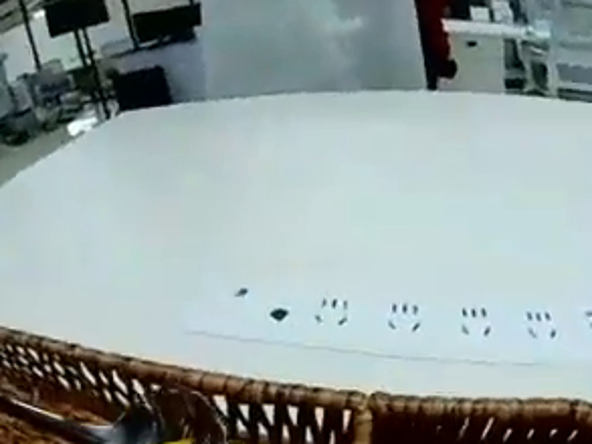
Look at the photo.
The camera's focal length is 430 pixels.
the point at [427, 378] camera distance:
19.1 cm
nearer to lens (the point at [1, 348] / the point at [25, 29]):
the point at [1, 348]
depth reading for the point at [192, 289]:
27.1 cm
